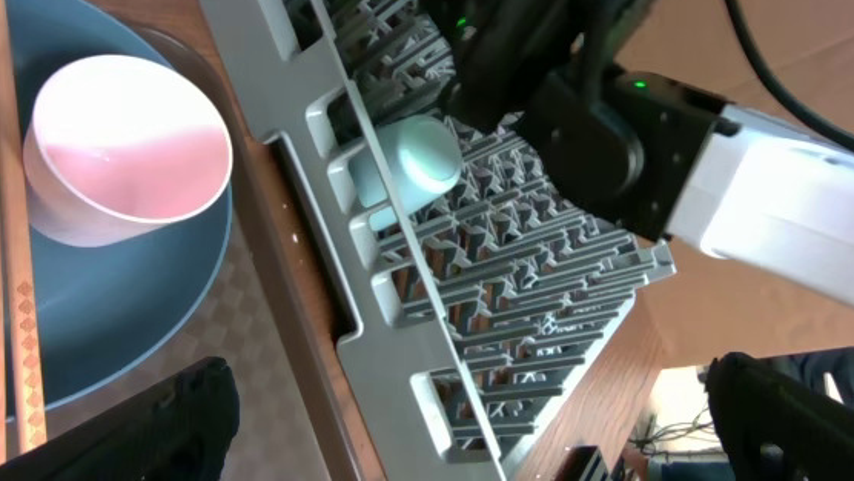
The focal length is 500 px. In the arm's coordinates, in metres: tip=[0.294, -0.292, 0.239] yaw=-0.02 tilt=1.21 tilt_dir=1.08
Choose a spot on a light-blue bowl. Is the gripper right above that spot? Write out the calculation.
Light-blue bowl: pixel (119, 291)
Where the gripper would land: (59, 441)
Gap right in the picture ≈ -0.001 m
Gap up in the picture ≈ 0.070 m
Picture right, in the arm's axes = (cos(yaw), sin(yaw)) = (cos(-0.02), sin(-0.02)) = (1.000, -0.020)
Picture up, in the arm's axes = (-sin(yaw), cos(yaw)) = (0.020, 1.000)
Move = gap right × picture right + gap up × picture up = -0.001 × (1.000, -0.020) + 0.070 × (0.020, 1.000) = (0.000, 0.070) m
Goal = tip + move = (0.294, -0.292) + (0.000, 0.070) = (0.294, -0.222) m
Distance to move = √(0.000² + 0.070²) = 0.070 m
Lined up (within 0.02 m)? 0.070 ≥ 0.02, so no
